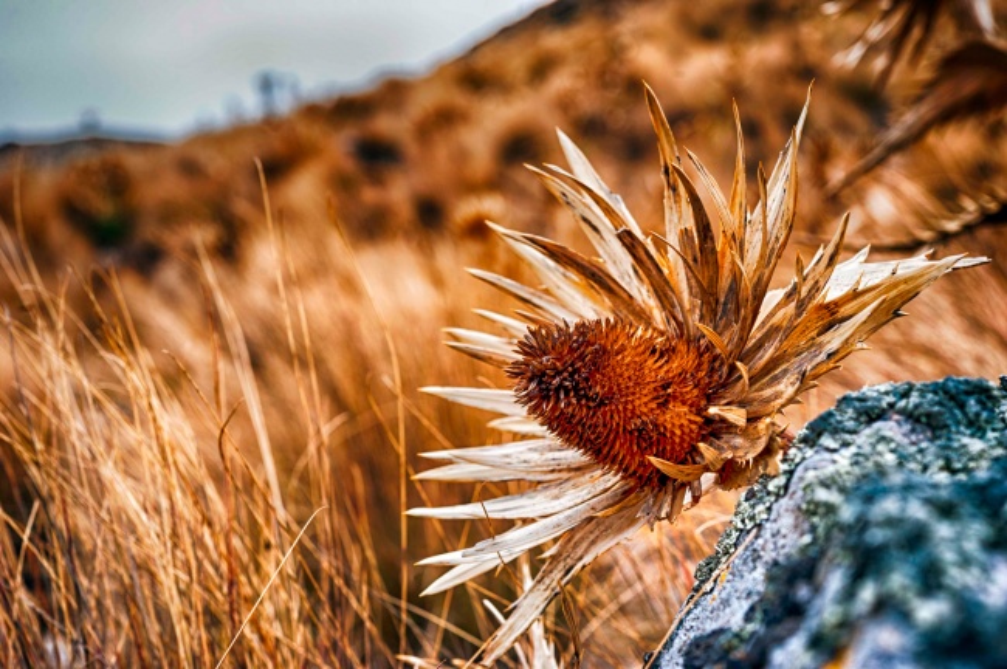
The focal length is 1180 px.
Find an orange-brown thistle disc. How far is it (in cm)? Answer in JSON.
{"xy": [617, 392], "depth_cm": 19.6}
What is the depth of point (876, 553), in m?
0.139
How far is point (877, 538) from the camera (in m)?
0.139
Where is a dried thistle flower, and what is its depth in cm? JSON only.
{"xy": [651, 363], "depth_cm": 19.9}
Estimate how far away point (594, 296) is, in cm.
22.4
